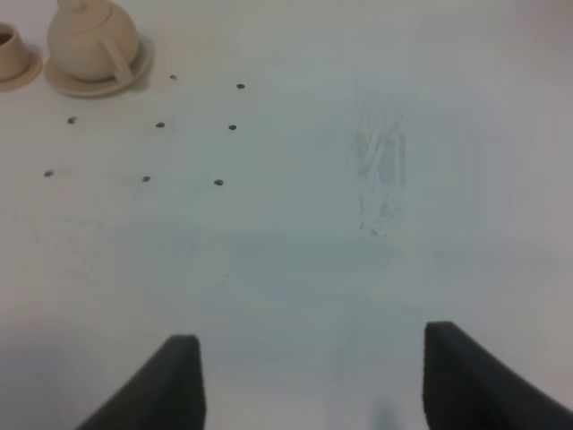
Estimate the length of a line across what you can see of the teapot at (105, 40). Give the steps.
Actual size: about 8.5 cm
Opposite edges: (47, 37), (138, 43)
Size in the image = sqrt((138 - 47)^2 + (43 - 37)^2) = 91 px
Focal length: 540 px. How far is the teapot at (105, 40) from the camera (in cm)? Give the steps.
Depth = focal length * actual size / size in the image = 540 * 8.5 / 91 = 50.4 cm
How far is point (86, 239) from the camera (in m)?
0.43
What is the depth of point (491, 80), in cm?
54.3
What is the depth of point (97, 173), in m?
0.48
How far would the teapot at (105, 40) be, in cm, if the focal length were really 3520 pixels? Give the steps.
Depth = focal length * actual size / size in the image = 3520 * 8.5 / 91 = 328.8 cm
